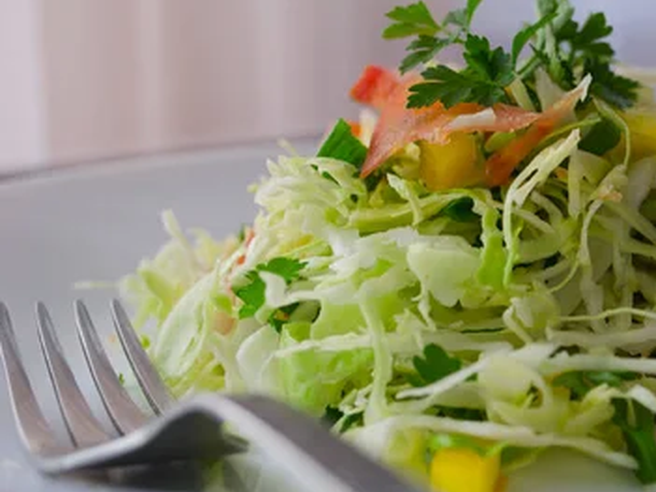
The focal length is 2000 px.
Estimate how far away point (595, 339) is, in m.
0.344
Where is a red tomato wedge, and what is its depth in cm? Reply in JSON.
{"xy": [449, 122], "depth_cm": 35.9}
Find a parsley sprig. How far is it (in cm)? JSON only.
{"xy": [503, 64], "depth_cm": 36.4}
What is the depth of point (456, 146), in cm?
36.1
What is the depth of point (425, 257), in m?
0.347
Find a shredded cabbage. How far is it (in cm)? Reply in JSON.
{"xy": [541, 302], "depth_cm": 34.6}
